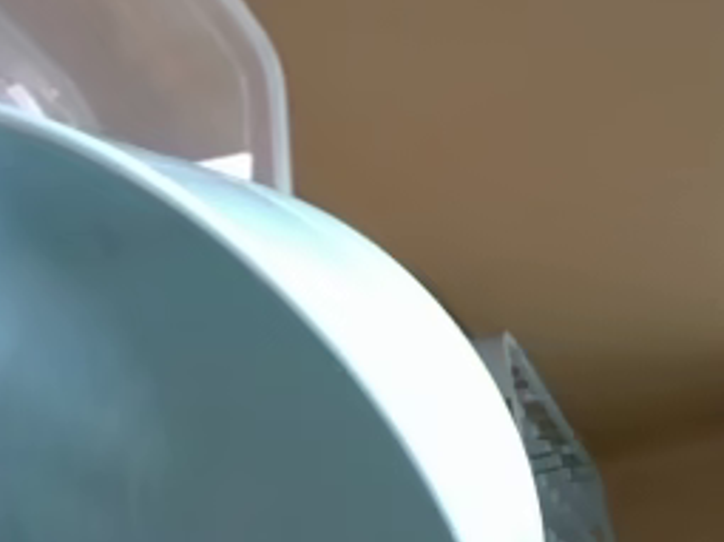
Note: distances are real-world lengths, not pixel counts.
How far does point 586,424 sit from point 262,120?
857mm

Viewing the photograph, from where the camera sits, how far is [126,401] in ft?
0.501

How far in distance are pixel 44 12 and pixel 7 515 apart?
0.299m

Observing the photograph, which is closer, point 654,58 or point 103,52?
point 103,52

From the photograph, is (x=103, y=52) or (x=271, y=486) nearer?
(x=271, y=486)

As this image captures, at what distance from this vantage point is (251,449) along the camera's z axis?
0.146 metres

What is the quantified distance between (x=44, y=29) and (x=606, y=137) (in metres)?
0.410

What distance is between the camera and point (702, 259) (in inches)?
33.09

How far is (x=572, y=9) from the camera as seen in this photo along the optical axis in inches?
22.50

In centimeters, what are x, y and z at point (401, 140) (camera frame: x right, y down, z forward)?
(3.1, -9.3, 67.5)

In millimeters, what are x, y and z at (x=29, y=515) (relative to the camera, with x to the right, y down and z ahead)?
(-52, 39, 155)

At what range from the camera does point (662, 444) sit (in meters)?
1.235

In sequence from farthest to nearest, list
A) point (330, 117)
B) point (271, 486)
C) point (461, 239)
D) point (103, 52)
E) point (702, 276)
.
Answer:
point (702, 276), point (461, 239), point (330, 117), point (103, 52), point (271, 486)

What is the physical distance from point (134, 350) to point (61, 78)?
1.038 ft

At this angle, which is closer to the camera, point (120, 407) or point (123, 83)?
point (120, 407)

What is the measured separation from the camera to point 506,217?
76.4 centimetres

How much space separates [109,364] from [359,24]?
0.458m

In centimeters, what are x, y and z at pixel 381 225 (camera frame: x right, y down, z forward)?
(1.9, -3.6, 76.4)

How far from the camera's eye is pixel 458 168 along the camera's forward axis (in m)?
0.704

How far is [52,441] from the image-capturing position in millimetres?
155

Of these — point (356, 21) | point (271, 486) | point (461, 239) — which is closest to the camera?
point (271, 486)

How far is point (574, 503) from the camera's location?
1.154 m

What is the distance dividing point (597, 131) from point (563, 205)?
9.3 cm
